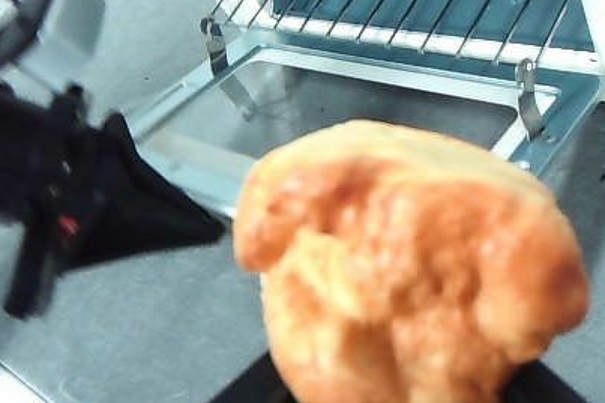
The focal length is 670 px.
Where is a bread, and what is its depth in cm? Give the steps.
Position in the image: (406, 295)
Endpoints: (241, 197), (518, 365)
Size in pixels = sqrt((518 - 241)^2 + (365 - 197)^2) = 324 px
Actual size ≈ 4.3 cm
Distance = focal length * actual size / size in pixels = 670 * 4.3 / 324 = 8.9 cm
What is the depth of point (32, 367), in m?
0.48
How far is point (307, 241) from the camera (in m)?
0.09
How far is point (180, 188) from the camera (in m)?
0.39
